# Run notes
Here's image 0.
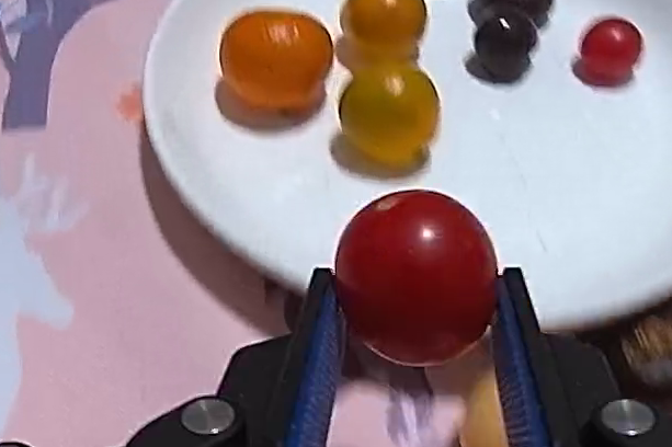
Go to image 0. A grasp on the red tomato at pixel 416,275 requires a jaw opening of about 0.028m.
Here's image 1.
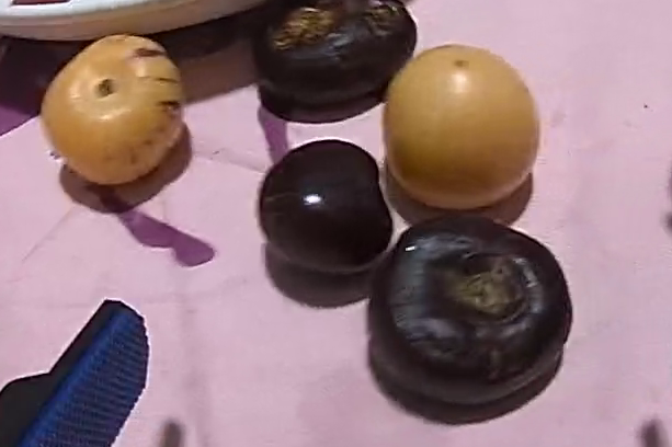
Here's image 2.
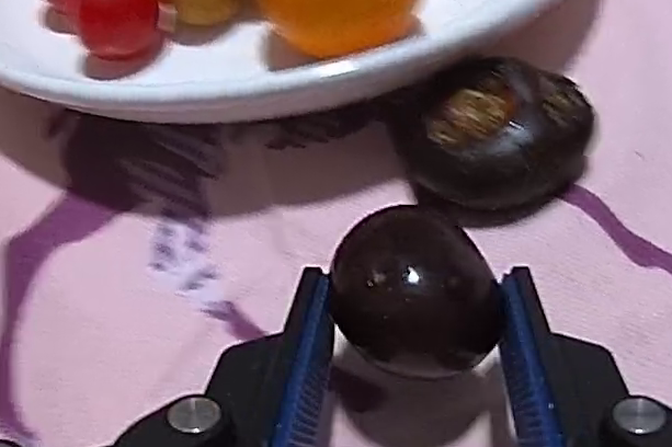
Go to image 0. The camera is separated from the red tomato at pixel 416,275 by 0.107m.
